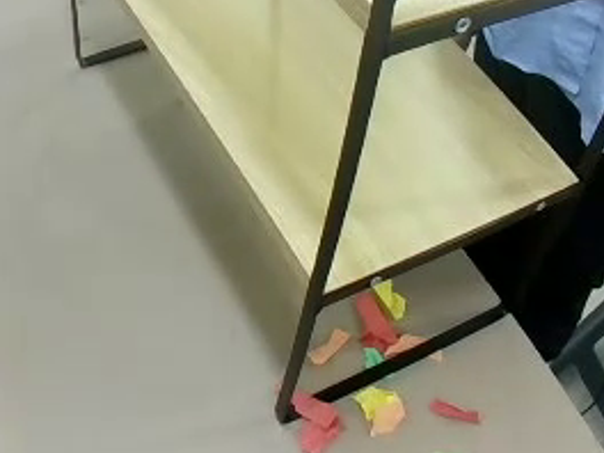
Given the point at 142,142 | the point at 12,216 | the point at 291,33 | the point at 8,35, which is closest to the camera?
the point at 291,33

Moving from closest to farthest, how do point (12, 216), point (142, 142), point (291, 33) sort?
point (291, 33), point (12, 216), point (142, 142)

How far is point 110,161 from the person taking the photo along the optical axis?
68.8 centimetres

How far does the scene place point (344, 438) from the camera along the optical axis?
0.57 metres

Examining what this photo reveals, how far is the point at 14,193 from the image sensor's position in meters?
0.66

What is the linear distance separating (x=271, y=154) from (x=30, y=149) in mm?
287

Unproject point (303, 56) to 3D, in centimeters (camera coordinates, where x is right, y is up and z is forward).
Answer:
(0.3, 11.5, 55.4)

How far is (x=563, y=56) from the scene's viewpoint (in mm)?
747

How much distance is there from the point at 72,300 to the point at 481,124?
325 mm

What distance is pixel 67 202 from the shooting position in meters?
0.66

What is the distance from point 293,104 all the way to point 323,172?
5.9 cm

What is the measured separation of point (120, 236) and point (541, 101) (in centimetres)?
45.5

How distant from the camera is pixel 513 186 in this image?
50.5 centimetres

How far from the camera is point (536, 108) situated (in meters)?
0.83

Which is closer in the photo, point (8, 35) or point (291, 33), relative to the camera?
point (291, 33)

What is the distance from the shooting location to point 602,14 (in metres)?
0.69

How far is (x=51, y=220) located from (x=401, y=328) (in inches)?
11.48

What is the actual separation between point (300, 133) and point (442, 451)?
247mm

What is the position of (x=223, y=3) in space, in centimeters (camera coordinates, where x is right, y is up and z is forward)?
(-5.4, 16.1, 57.7)

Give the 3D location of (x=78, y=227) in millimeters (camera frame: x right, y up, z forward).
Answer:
(-178, -1, 643)

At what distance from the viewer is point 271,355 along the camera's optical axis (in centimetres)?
59.8

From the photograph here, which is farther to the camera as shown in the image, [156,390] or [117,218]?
[117,218]
